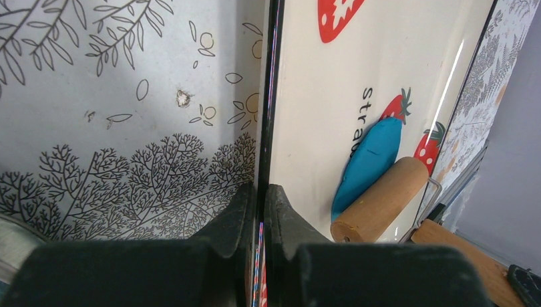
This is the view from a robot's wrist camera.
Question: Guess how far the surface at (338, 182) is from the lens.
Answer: about 21.5 centimeters

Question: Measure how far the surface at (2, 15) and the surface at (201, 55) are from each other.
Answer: about 5.6 centimeters

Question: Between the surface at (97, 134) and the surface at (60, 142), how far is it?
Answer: about 1.1 centimeters

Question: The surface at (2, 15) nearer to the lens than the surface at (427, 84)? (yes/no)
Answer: yes

